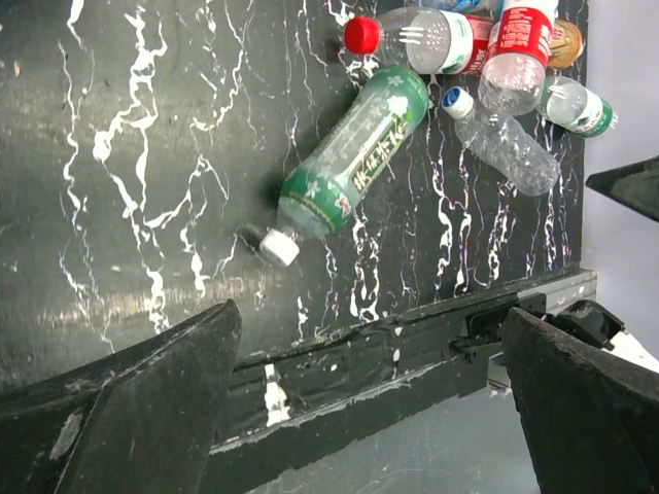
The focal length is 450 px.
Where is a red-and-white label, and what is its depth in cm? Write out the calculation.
Pixel: (525, 26)
Endpoints: (500, 28), (550, 39)
Size in pixels = sqrt((550 - 500)^2 + (39 - 28)^2) = 51 px
Actual size: about 5.1 cm
Distance = focal length * actual size / size in pixels = 450 * 5.1 / 51 = 45.0 cm
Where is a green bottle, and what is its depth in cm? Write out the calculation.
Pixel: (325, 185)
Endpoints: (318, 146), (368, 188)
Size in pixels = sqrt((368 - 318)^2 + (188 - 146)^2) = 65 px
Actual size: about 5.7 cm
Distance = focal length * actual size / size in pixels = 450 * 5.7 / 65 = 39.5 cm
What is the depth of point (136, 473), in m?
0.086
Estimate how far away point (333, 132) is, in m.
0.399
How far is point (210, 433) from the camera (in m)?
0.124
